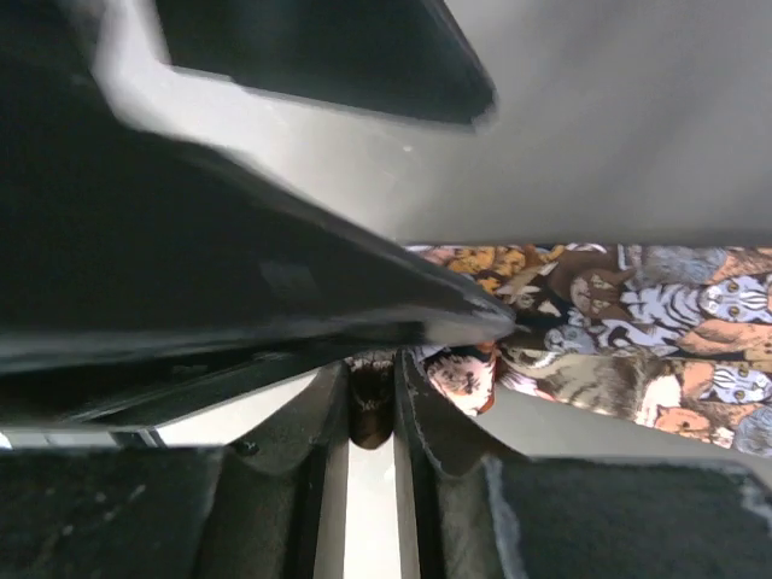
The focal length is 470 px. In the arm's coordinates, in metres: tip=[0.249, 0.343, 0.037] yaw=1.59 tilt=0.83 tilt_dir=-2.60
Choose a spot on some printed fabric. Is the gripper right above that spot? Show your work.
Printed fabric: at (627, 320)
Where the gripper would land: (406, 339)
Error right in the picture ≈ 0.070 m
Error up in the picture ≈ 0.019 m
Picture right, in the arm's axes = (cos(yaw), sin(yaw)) = (cos(1.59), sin(1.59)) = (-0.019, 1.000)
Picture up, in the arm's axes = (-sin(yaw), cos(yaw)) = (-1.000, -0.019)
Move = error right × picture right + error up × picture up = 0.070 × (-0.019, 1.000) + 0.019 × (-1.000, -0.019) = (-0.020, 0.070) m
Target = tip + move = (0.249, 0.343) + (-0.020, 0.070) = (0.229, 0.413) m
Distance to move = √((-0.020)² + 0.070²) = 0.073 m
Lined up (within 0.02 m)? 0.073 ≥ 0.02, so no
